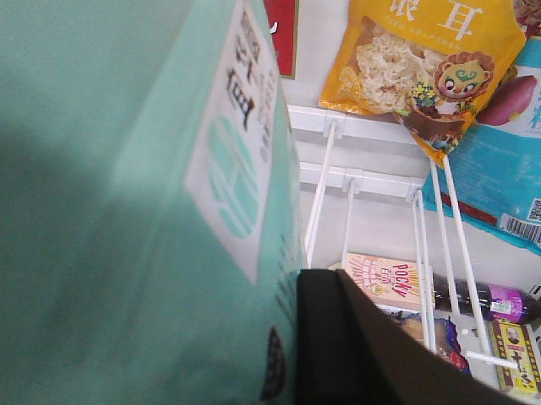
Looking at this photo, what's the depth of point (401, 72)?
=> 18.0 inches
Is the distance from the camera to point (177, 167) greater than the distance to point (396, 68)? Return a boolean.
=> false
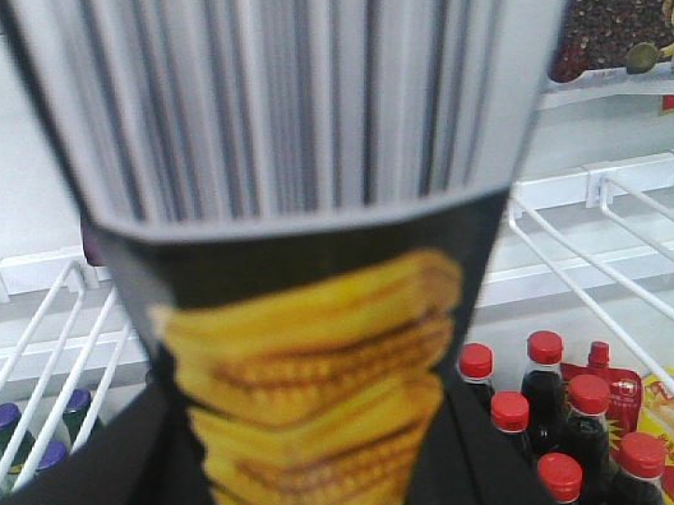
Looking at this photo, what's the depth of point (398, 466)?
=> 2.9 inches
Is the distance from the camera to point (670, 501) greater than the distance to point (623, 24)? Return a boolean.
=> true
